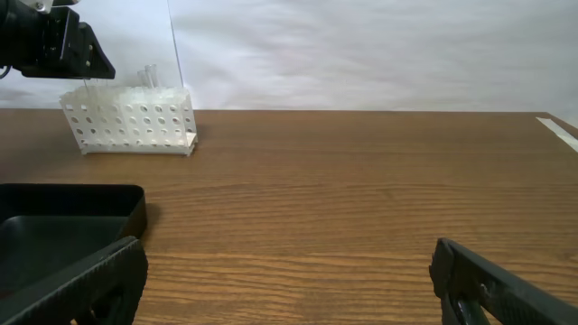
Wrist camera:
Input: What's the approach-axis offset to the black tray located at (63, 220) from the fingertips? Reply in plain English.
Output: Looking down the gripper's axis, the fingertips are behind the black tray located at (63, 220) by 19.4 centimetres.
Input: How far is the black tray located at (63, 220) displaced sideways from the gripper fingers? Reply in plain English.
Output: The side-to-side move that centers the gripper on the black tray located at (63, 220) is 26.6 centimetres left.
